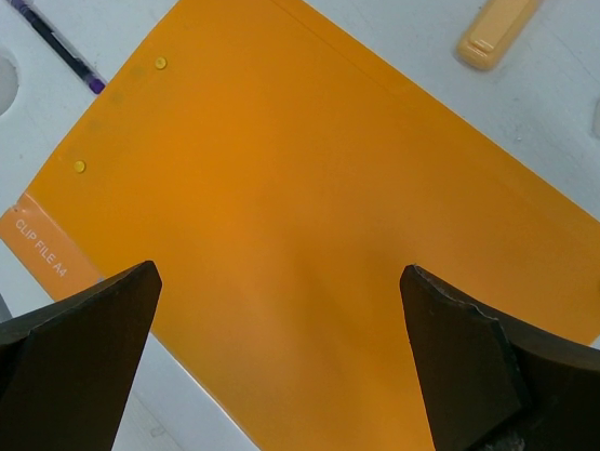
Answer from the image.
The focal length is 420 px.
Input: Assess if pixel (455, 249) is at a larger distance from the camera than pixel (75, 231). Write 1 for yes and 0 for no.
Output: 0
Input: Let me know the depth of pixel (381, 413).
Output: roughly 23.0cm
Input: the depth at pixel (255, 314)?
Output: roughly 24.8cm
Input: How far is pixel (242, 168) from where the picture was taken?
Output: roughly 25.8cm
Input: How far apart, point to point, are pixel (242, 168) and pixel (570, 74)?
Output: roughly 18.9cm
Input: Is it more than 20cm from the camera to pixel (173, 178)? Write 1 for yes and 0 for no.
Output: 1
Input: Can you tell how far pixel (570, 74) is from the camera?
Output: roughly 22.7cm
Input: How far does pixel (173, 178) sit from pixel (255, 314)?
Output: roughly 9.9cm
